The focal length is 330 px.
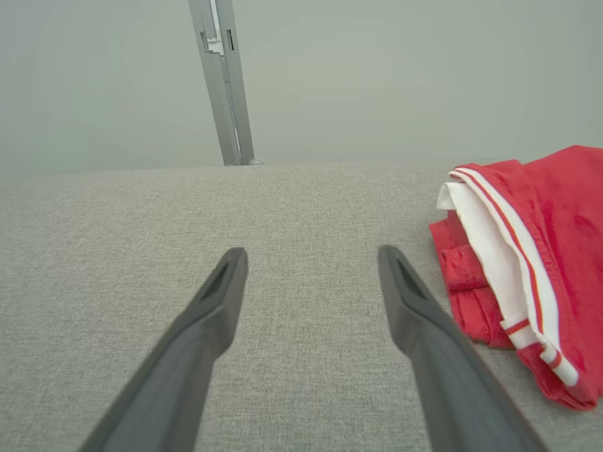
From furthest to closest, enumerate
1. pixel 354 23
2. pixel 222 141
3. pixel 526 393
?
1. pixel 222 141
2. pixel 354 23
3. pixel 526 393

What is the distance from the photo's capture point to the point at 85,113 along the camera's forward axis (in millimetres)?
642

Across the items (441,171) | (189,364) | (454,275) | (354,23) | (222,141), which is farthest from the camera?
(222,141)

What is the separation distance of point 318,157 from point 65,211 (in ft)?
1.548

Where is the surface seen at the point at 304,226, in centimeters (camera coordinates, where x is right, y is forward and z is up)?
(0.3, 29.4, 0.0)

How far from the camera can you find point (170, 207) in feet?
1.103

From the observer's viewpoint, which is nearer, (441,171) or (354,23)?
(441,171)

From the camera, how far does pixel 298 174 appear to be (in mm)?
382

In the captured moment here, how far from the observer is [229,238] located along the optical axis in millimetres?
285

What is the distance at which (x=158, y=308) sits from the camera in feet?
0.751

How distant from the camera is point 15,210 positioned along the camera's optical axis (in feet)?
1.158

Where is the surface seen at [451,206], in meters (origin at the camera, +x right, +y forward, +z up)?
(0.107, 0.236, 0.014)

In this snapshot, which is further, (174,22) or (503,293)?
(174,22)

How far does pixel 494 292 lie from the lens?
0.634 feet

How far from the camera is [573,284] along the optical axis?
18.4 cm

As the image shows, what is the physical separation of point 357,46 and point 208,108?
0.296 metres

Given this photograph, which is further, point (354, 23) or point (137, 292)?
point (354, 23)

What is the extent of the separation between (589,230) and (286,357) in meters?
0.199

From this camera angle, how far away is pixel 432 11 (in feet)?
1.734

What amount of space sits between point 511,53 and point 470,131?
14.3 centimetres

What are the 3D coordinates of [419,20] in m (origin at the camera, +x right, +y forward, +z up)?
(0.195, 0.537, 0.338)

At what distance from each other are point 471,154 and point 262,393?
2.148 ft

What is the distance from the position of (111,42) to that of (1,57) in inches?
8.73
